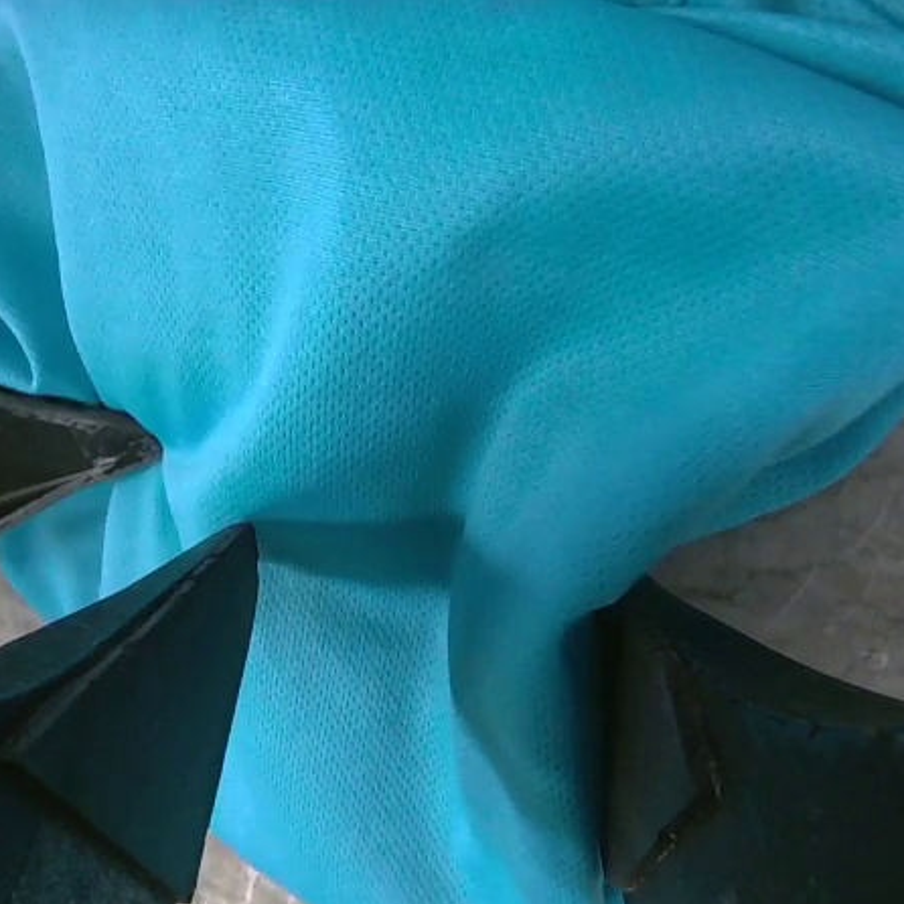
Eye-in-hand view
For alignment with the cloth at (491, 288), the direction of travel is right.
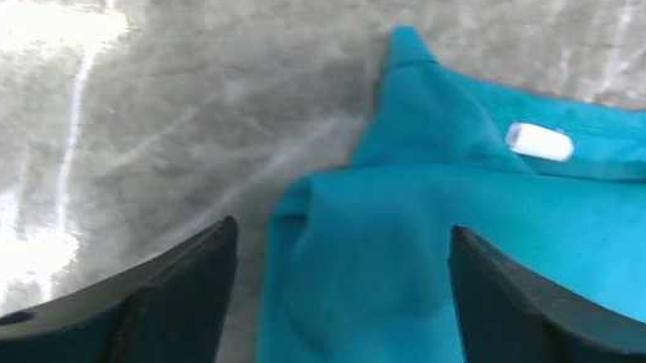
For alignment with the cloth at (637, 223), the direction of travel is right.
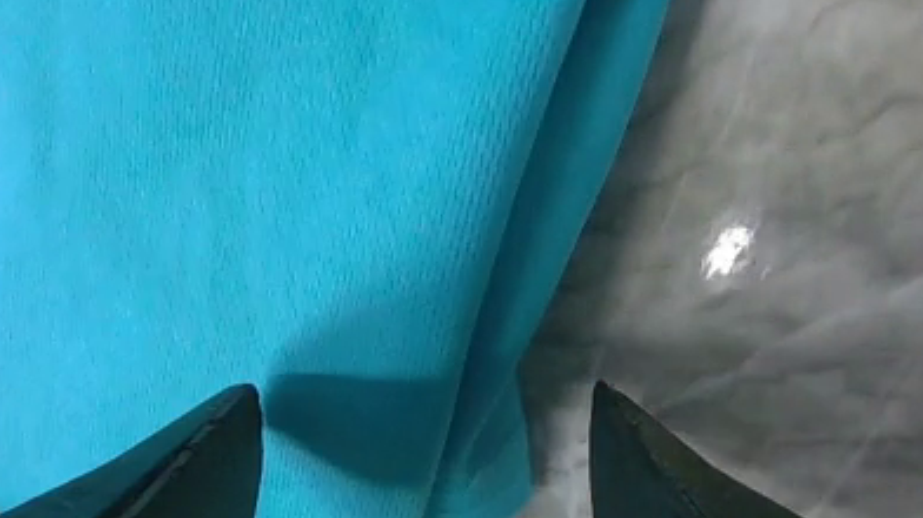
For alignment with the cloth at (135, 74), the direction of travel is left.
